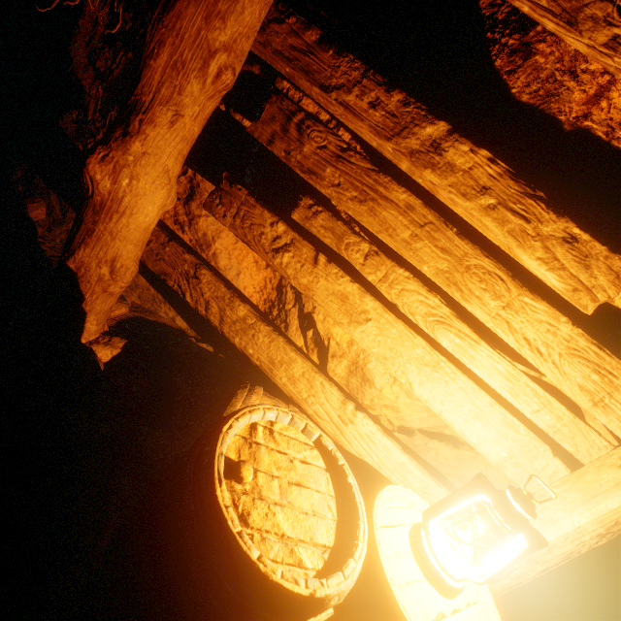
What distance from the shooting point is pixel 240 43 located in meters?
1.42

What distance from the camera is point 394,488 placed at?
51.3 inches

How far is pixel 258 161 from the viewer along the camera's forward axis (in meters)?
2.12

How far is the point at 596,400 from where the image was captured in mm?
1378

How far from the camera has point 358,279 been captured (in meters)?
1.94

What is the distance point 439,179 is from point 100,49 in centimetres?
175

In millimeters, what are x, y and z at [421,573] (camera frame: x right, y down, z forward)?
(387, 917, 1081)

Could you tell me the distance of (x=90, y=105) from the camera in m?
2.39

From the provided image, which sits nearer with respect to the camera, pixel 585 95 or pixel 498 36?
pixel 585 95

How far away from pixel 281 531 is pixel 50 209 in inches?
124

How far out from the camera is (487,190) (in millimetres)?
1356

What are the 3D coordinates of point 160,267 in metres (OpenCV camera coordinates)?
(-0.94, -0.27, 1.95)

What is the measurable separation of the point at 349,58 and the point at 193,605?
6.77 feet

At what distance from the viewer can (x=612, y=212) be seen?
1.37 metres

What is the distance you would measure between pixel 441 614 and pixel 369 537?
1.05 ft

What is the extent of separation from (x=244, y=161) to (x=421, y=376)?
178cm

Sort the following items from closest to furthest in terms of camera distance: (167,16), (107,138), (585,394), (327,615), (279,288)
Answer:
1. (327,615)
2. (167,16)
3. (585,394)
4. (107,138)
5. (279,288)

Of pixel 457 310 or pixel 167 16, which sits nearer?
pixel 167 16

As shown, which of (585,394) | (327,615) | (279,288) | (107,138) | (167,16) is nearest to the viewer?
(327,615)

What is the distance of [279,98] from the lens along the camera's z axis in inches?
62.0

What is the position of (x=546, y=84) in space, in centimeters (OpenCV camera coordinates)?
(102, -97, 133)

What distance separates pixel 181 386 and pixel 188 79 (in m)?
1.75

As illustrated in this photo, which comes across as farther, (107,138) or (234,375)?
(234,375)
